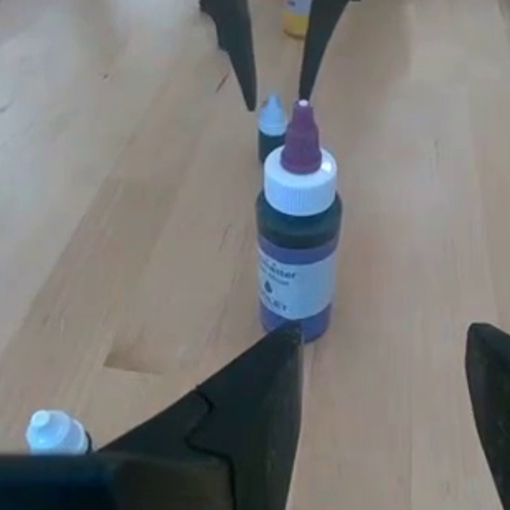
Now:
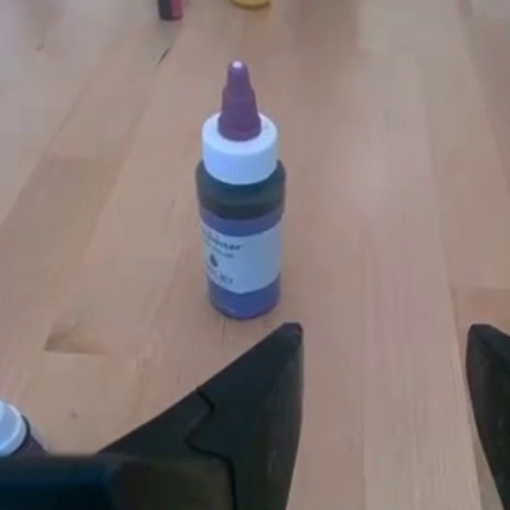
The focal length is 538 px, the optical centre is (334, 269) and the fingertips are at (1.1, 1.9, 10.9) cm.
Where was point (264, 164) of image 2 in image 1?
[323, 197]
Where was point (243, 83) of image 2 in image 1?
[307, 120]
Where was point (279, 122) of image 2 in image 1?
[338, 157]
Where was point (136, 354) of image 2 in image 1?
[190, 374]
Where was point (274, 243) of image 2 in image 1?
[328, 272]
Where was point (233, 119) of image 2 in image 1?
[296, 154]
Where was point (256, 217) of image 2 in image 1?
[312, 246]
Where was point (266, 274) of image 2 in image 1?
[318, 302]
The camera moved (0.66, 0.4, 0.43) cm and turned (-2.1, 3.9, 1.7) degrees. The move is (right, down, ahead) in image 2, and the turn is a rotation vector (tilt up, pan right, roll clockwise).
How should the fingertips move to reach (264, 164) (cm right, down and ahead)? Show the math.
Same point in image 1: (323, 197)
Lens distortion: small
Without the rotation = (323, 197) rotated by (2.1, -3.9, -1.7) degrees = (284, 177)
Parallax in x = 284 − 264 = 20 px
Pixels from centre = 284 − 334 = -50 px
Depth = (focal length × move right − pixels from centre × move ahead) ÷ parallax = (538 × 0.66 − (-50) × 0.43) ÷ 20 = (355.08 − (-21.5)) ÷ 20 = 376.58 ÷ 20 = 18.8 cm
Right of the camera = (x − centre x) × depth ÷ focal length = (264 − 334) × 18.8 ÷ 538 = -2.4 cm
Down from the camera = (y − centre y) × depth ÷ focal length = (164 − 269) × 18.8 ÷ 538 = -3.7 cm
Offset = (right, down, depth) − fingertips = (-2.4, -3.7, 18.8) − (1.1, 1.9, 10.9) = (-3.5, -5.6, 7.9) cm
Between the fingers? no
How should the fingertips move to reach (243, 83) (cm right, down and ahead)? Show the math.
Same point in image 1: (307, 120)
Lens distortion: small
Without the rotation = (307, 120) rotated by (2.1, -3.9, -1.7) degrees = (265, 99)
Parallax in x = 265 − 243 = 22 px
Pixels from centre = 265 − 334 = -69 px
Depth = (focal length × move right − pixels from centre × move ahead) ÷ parallax = (538 × 0.66 − (-69) × 0.43) ÷ 22 = (355.08 − (-29.67)) ÷ 22 = 384.75 ÷ 22 = 17.5 cm
Right of the camera = (x − centre x) × depth ÷ focal length = (243 − 334) × 17.5 ÷ 538 = -3.0 cm
Down from the camera = (y − centre y) × depth ÷ focal length = (83 − 269) × 17.5 ÷ 538 = -6.1 cm
Offset = (right, down, depth) − fingertips = (-3.0, -6.1, 17.5) − (1.1, 1.9, 10.9) = (-4.1, -8.0, 6.6) cm
Between the fingers? no
